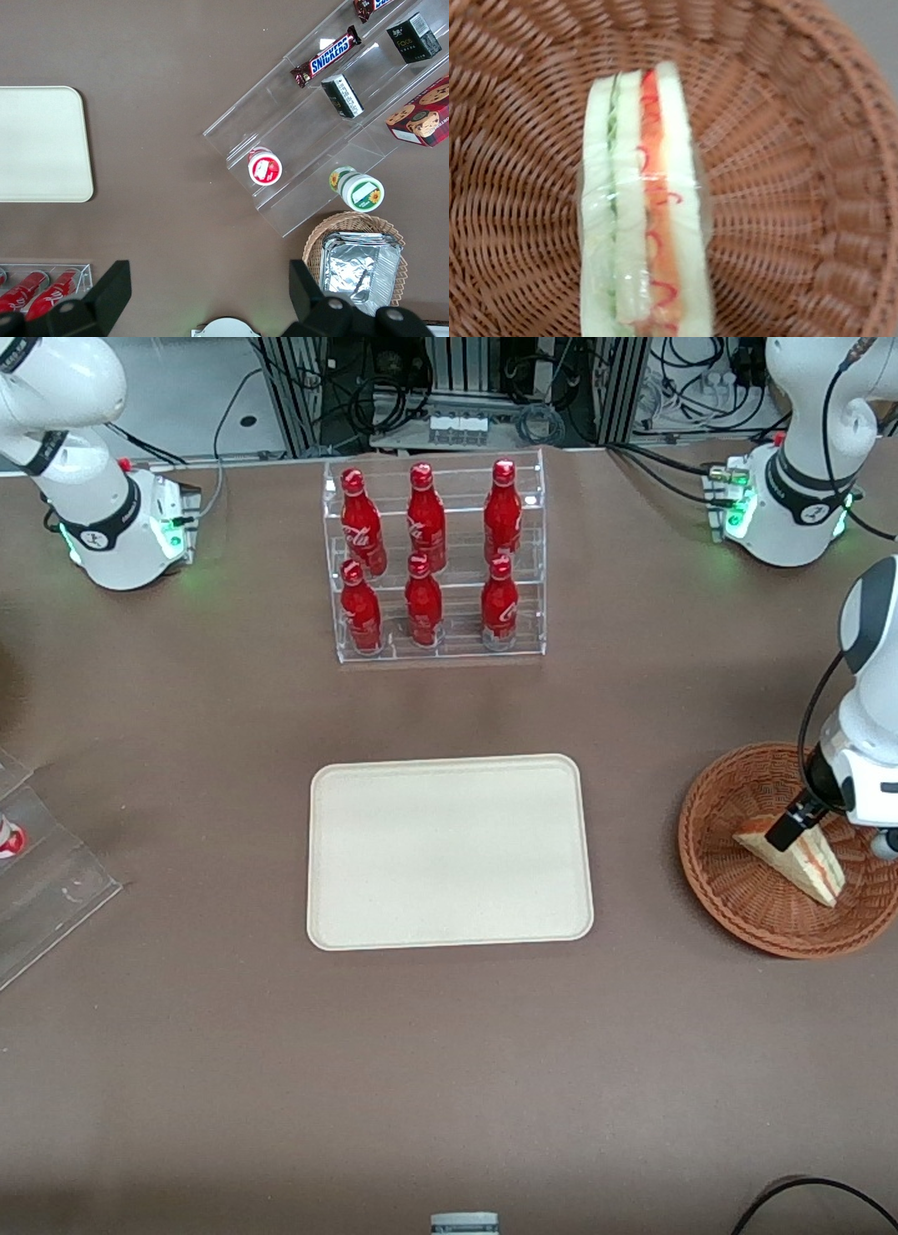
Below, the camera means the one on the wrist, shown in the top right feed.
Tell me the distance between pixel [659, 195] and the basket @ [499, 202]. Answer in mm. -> roughly 131 mm
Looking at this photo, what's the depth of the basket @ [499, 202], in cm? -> roughly 28.6 cm
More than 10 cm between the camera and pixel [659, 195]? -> yes
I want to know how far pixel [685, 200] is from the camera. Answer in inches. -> roughly 7.8 in
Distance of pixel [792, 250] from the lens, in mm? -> roughly 282 mm
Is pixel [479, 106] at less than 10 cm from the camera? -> no
